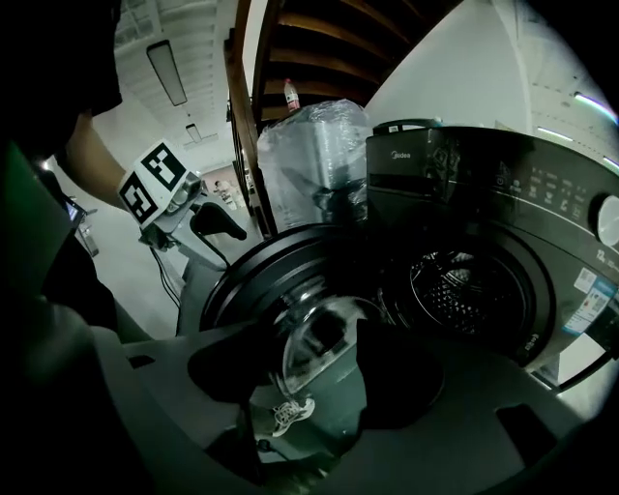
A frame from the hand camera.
> Say the depth of the spot at pixel (275, 127).
A. 583 millimetres
B. 2641 millimetres
C. 5622 millimetres
D. 1241 millimetres
A. 583 millimetres
> I'd like to know how much farther the spot at pixel (275, 200) is than the spot at pixel (244, 229) from where the camera is.
A. 169 millimetres
B. 1360 millimetres
C. 339 millimetres
D. 679 millimetres
D. 679 millimetres
> is the spot at pixel (267, 127) further away than 1000 millimetres from cam
A. No
B. Yes
A. No
> I'm trying to figure out if the spot at pixel (310, 218) or the spot at pixel (333, 160) is closer to the camera. Which?
A. the spot at pixel (310, 218)
B. the spot at pixel (333, 160)
B. the spot at pixel (333, 160)
